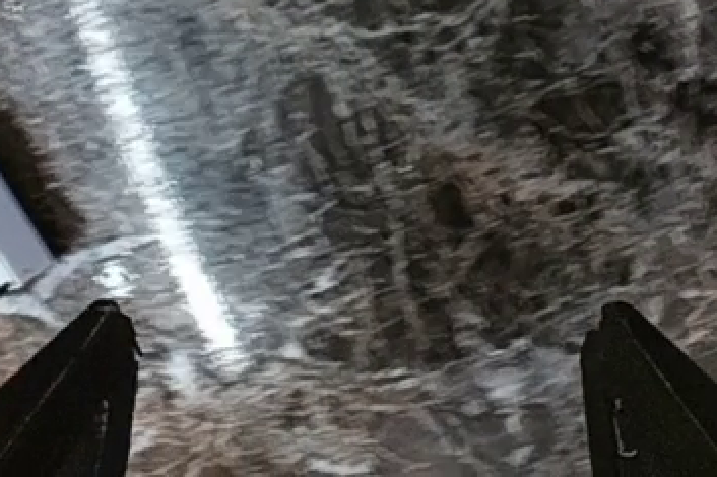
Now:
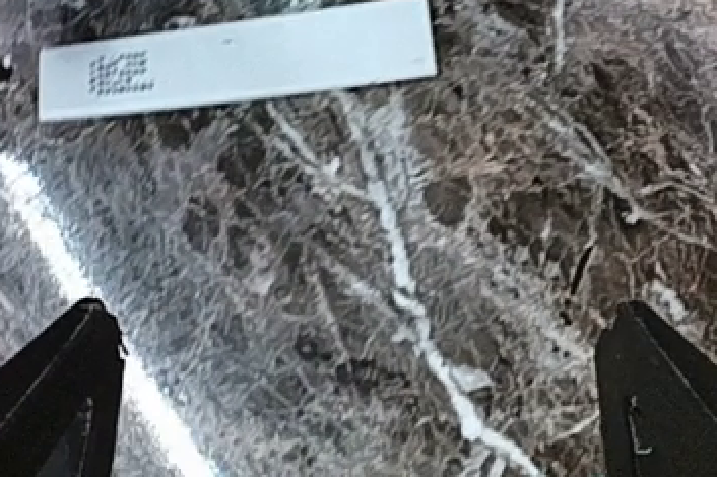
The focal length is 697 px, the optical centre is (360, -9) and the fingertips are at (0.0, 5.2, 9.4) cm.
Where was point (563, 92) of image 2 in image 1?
out of view
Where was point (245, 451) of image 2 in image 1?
[502, 187]
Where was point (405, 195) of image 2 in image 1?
out of view
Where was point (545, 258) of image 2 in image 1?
out of view
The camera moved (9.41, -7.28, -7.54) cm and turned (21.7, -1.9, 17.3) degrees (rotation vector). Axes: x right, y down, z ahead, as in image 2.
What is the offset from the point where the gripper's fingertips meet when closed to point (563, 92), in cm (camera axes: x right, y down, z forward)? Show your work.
In image 1: out of view, so can't triangulate
Depth by eye ≈ 22.1 cm
Right of the camera ≈ 6.7 cm
Down from the camera ≈ 3.3 cm
Offset = (right, down, depth) - fingertips = (6.7, 3.3, 22.1) - (0.0, 5.2, 9.4) = (6.7, -1.9, 12.7) cm
Would the fingertips close on that exact spot? no
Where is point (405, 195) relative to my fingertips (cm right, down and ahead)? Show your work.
In image 1: out of view, so can't triangulate
Depth by eye ≈ 21.9 cm
Right of the camera ≈ 1.4 cm
Down from the camera ≈ 6.6 cm
Offset = (right, down, depth) - fingertips = (1.4, 6.6, 21.9) - (0.0, 5.2, 9.4) = (1.4, 1.4, 12.5) cm
Would the fingertips close on that exact spot? no
